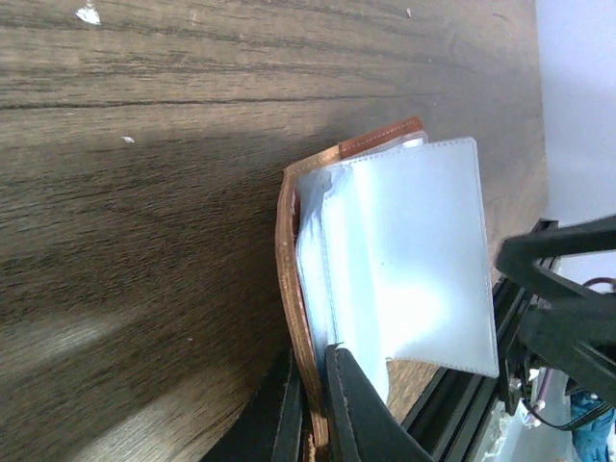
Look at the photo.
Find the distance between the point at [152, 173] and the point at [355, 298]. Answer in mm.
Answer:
approx. 70mm
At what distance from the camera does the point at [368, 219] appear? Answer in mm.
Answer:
approx. 136mm
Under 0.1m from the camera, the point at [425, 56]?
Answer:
no
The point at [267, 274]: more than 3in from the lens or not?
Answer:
yes
